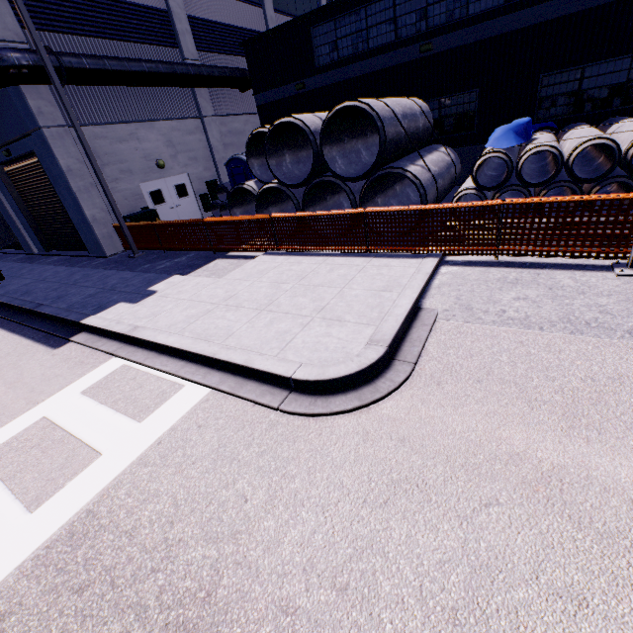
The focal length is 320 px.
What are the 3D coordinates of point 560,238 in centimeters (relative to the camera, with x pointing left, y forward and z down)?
(-480, 623, -153)

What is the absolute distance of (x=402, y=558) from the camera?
104 inches

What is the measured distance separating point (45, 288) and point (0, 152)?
9.14 m

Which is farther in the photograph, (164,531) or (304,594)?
(164,531)

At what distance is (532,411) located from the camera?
11.9 feet

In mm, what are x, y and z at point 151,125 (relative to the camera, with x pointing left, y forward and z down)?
(7992, 15359, -9288)

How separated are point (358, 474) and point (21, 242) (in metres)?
24.7

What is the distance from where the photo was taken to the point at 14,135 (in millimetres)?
13297

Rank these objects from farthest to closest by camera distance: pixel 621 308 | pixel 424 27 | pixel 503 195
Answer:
pixel 424 27 > pixel 503 195 > pixel 621 308

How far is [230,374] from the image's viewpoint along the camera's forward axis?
16.9 ft

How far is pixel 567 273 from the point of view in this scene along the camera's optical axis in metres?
5.97

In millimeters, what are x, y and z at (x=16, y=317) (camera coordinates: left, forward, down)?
(8906, 9391, 44)

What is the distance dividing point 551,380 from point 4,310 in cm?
1455

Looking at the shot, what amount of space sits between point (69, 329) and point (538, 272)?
422 inches

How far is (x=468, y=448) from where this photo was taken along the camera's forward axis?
338 cm

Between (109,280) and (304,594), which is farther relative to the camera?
(109,280)

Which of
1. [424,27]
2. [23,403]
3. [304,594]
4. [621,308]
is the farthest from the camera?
[424,27]

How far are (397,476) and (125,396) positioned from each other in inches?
176

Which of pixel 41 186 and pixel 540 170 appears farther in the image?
pixel 41 186

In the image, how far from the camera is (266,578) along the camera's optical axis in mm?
2678

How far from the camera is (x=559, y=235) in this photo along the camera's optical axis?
20.4 ft

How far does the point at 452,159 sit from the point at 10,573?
47.1 ft

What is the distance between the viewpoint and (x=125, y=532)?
323 cm
